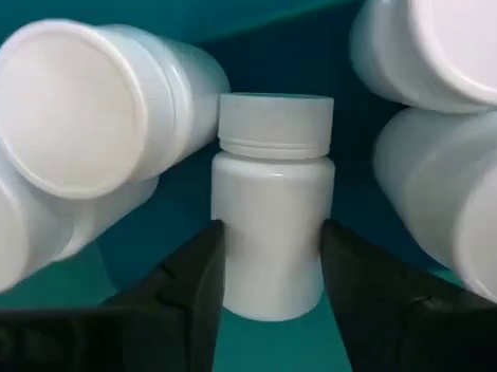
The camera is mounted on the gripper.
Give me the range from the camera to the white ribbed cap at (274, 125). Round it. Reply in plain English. I'd estimate 9 cm.
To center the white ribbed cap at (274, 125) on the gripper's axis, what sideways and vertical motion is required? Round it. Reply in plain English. I'd say 0 cm left and 4 cm up.
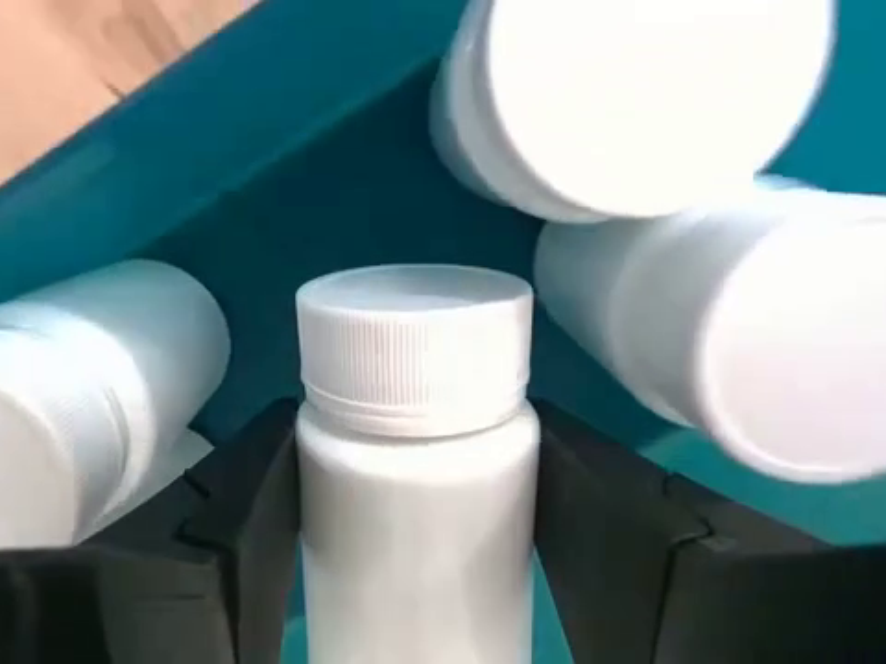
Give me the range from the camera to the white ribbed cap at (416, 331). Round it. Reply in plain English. I'd estimate 8 cm.
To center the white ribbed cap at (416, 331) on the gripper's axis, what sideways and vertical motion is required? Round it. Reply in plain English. I'd say 0 cm left and 3 cm up.
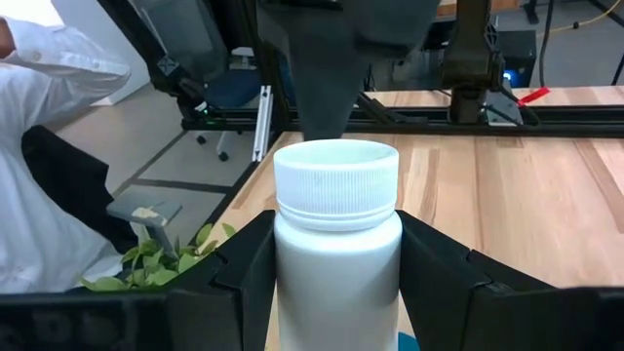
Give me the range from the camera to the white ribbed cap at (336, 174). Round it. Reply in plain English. I'd estimate 7 cm.
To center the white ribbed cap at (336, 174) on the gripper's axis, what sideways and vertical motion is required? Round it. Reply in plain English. I'd say 0 cm left and 3 cm up.
